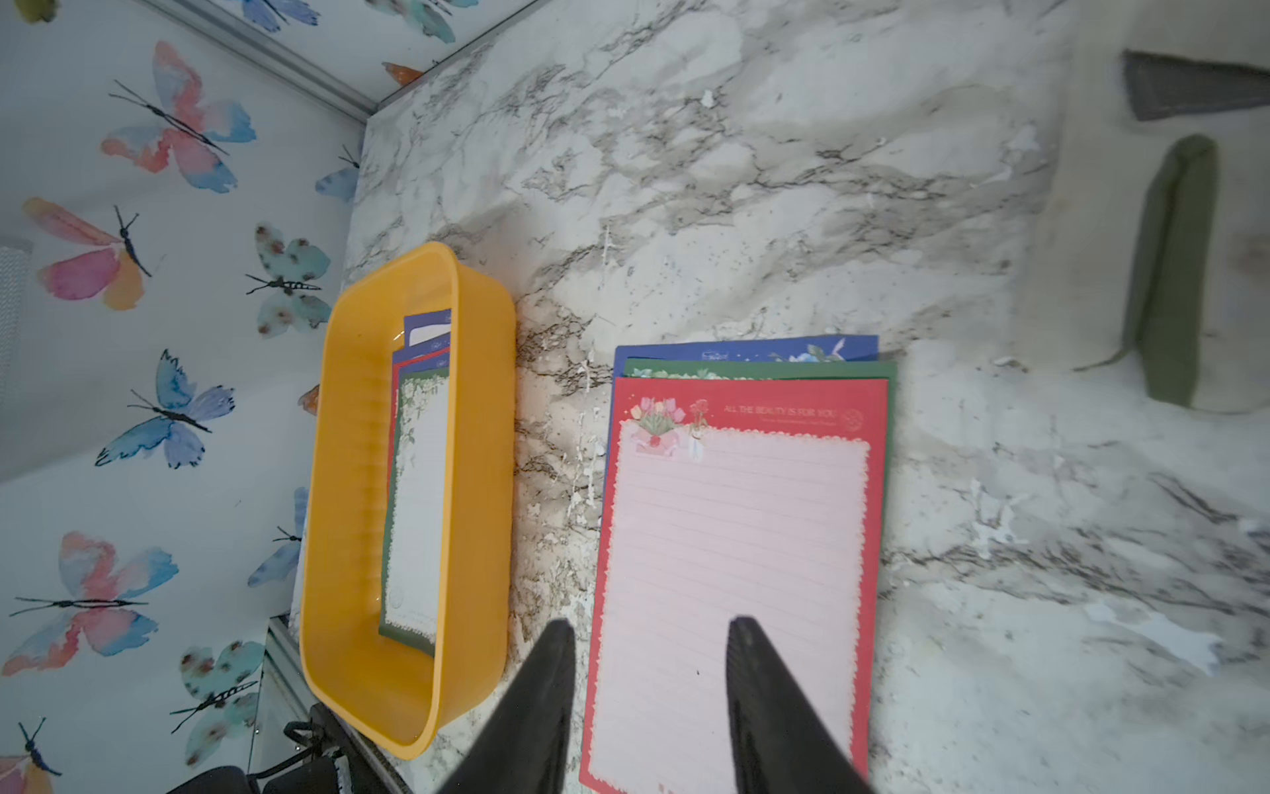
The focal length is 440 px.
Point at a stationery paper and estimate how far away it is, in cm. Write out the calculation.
Location: (747, 467)
Edge pixels: (598, 568), (876, 587)
Span in the image = sqrt((876 - 598)^2 + (587 - 568)^2) = 279 px
True span ≈ 17.0 cm
Distance from the camera = focal length * true span / span in the image = 440 * 17.0 / 279 = 26.8 cm
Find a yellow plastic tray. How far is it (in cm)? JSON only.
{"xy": [381, 685], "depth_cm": 38.5}
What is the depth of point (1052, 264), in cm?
18.7
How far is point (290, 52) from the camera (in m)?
0.595
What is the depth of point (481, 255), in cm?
44.1
